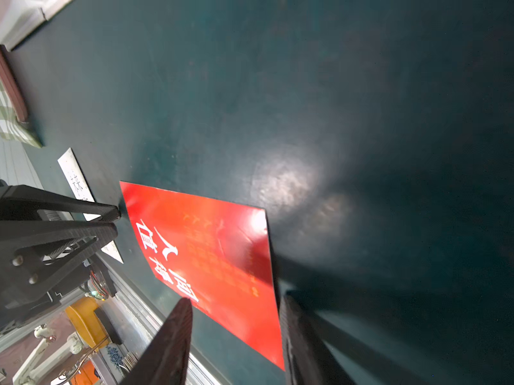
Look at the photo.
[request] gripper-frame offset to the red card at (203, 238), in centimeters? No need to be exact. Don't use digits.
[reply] two centimetres to the left, one centimetre up, four centimetres forward
